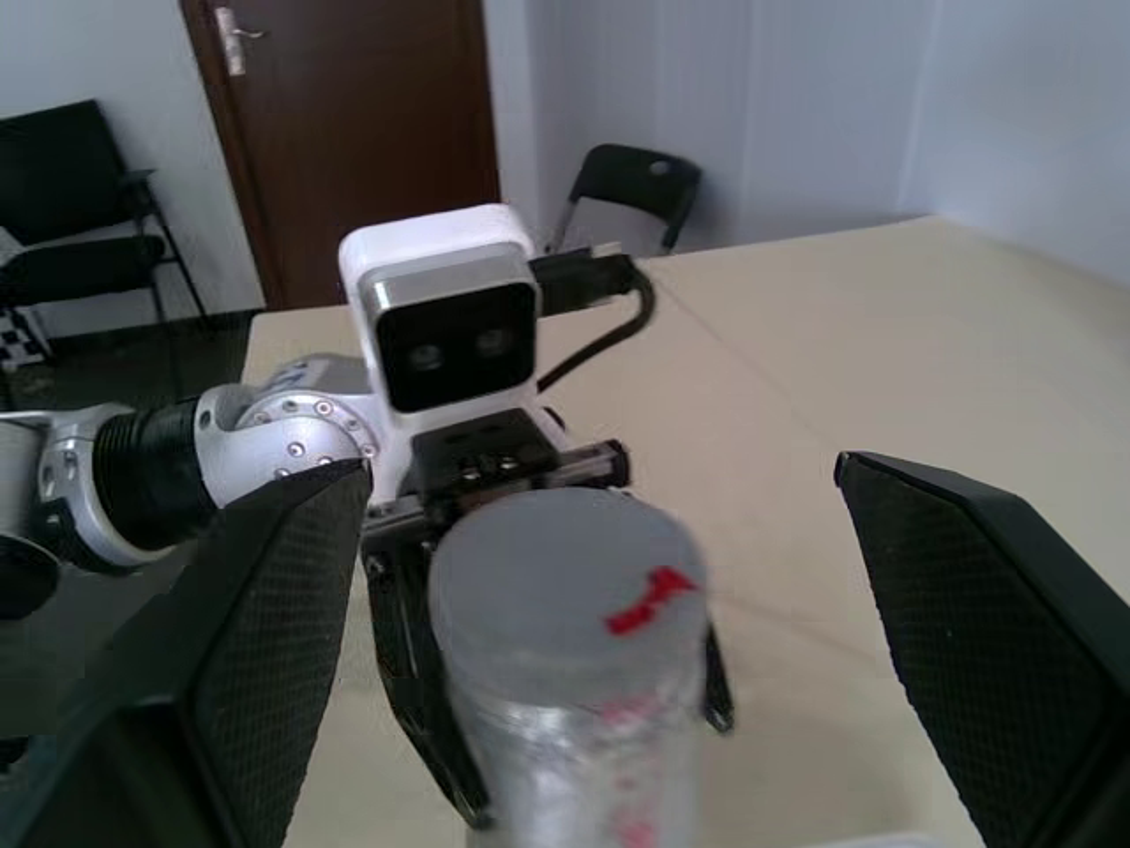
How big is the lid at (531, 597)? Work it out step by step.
Actual size ~ 4.4 cm
Edge pixels: (431, 602), (705, 591)
Apparent size = sqrt((705 - 431)**2 + (602 - 591)**2) = 274 px
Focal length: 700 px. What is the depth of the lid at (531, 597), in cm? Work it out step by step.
Depth = focal length * actual size / apparent size = 700 * 4.4 / 274 = 11.2 cm
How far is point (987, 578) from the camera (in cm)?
6.9
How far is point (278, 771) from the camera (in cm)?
6.9
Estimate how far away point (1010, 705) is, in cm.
6.6
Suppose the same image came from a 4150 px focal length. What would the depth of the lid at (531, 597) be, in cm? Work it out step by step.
Depth = focal length * actual size / apparent size = 4150 * 4.4 / 274 = 66.6 cm
